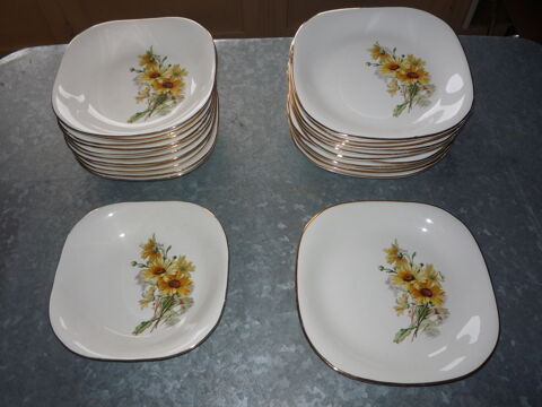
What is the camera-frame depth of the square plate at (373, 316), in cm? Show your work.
Edges: (296, 300), (496, 300)
Physical span parallel to the image plane ≈ 25.2 cm
Apparent span = 496 - 296 = 200 px
Focal length ≈ 470 px
Distance = focal length * physical span / apparent span = 470 * 25.2 / 200 = 59.2 cm
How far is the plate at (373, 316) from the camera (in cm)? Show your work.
Edges: (296, 292), (494, 292)
Physical span parallel to the image plane ≈ 25.0 cm
Apparent span = 494 - 296 = 198 px
Distance = focal length * physical span / apparent span = 470 * 25.0 / 198 = 59.3 cm
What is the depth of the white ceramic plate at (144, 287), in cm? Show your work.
Edges: (52, 283), (227, 283)
Physical span parallel to the image plane ≈ 22.1 cm
Apparent span = 227 - 52 = 175 px
Distance = focal length * physical span / apparent span = 470 * 22.1 / 175 = 59.4 cm
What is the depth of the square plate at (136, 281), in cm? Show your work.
Edges: (52, 283), (227, 282)
Physical span parallel to the image plane ≈ 22.1 cm
Apparent span = sqrt((227 - 52)^2 + (283 - 282)^2) = 175 px
Distance = focal length * physical span / apparent span = 470 * 22.1 / 175 = 59.4 cm
